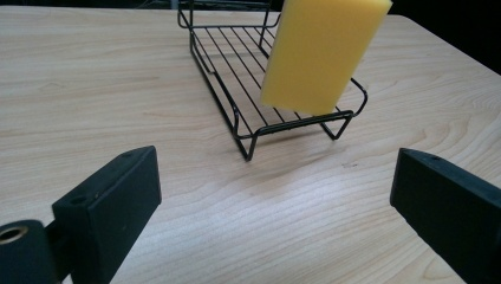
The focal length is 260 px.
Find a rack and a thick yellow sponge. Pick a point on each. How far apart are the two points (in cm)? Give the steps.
Rack: pixel (231, 47), depth ≈ 37.0 cm
Thick yellow sponge: pixel (327, 27), depth ≈ 18.6 cm
Difference across the image ≈ 10.0 cm
Depth difference = 37.0 - 18.6 = 18.4 cm
Straight-line distance = √(difference across the image² + depth difference²) = √(10.0² + 18.4²) = 20.9 cm
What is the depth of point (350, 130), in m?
0.299
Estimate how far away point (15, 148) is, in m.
0.203
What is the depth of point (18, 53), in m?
0.276
